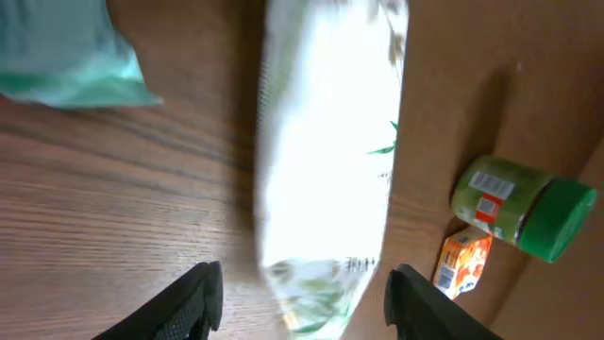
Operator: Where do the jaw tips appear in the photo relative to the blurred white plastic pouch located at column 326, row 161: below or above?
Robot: Below.
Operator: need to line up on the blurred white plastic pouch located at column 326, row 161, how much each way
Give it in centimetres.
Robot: Right: 1.2 cm, up: 1.5 cm.
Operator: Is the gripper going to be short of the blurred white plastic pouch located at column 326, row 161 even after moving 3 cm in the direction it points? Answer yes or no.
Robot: Yes.
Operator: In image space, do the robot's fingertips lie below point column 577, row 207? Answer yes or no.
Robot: Yes.
